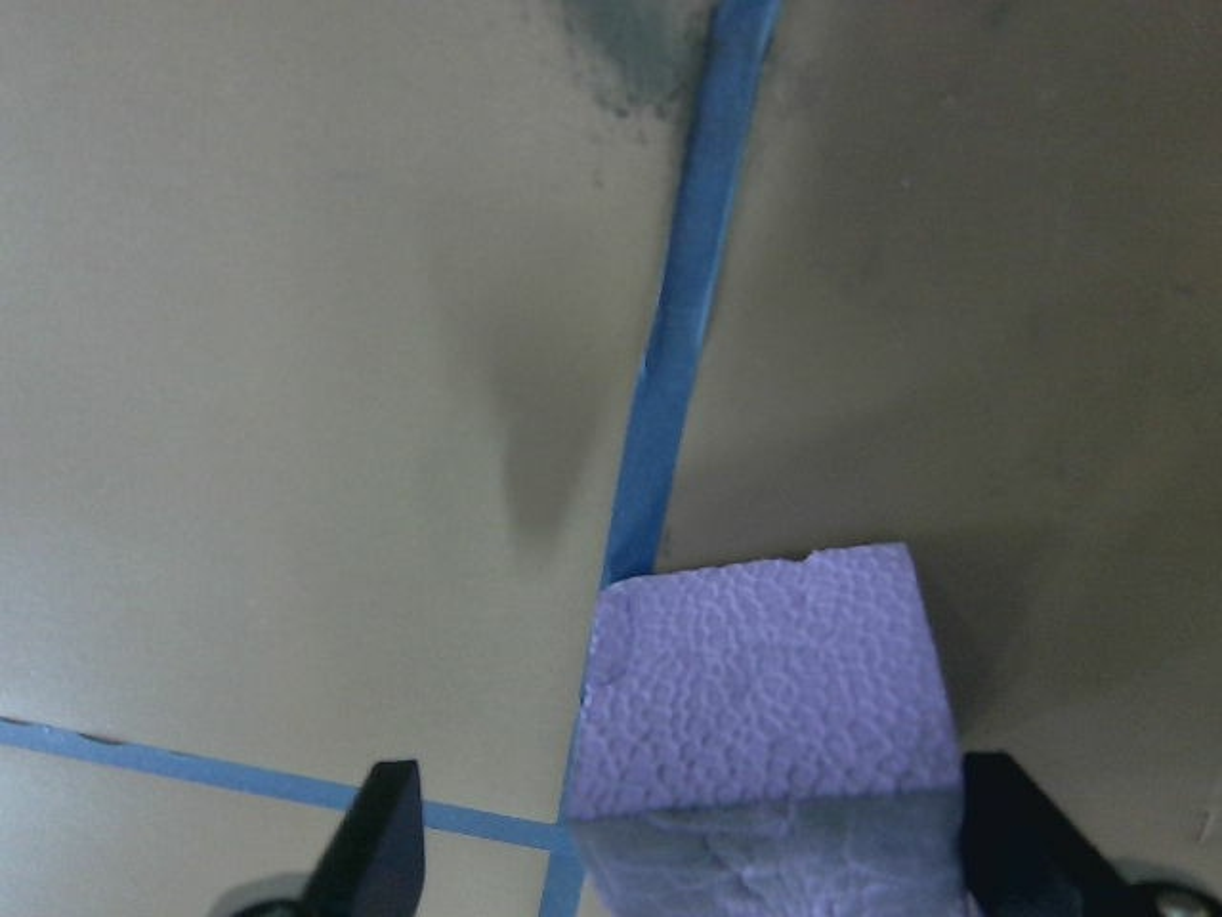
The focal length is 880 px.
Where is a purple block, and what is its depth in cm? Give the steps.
Pixel: (766, 679)
Opposite edges: (585, 697), (937, 664)
Apparent size = sqrt((937 - 585)^2 + (697 - 664)^2) = 354 px
Physical size: about 5.8 cm
Depth = focal length * physical size / apparent size = 880 * 5.8 / 354 = 14.4 cm
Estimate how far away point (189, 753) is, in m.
0.217
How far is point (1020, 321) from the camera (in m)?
0.148
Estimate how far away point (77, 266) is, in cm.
15.9
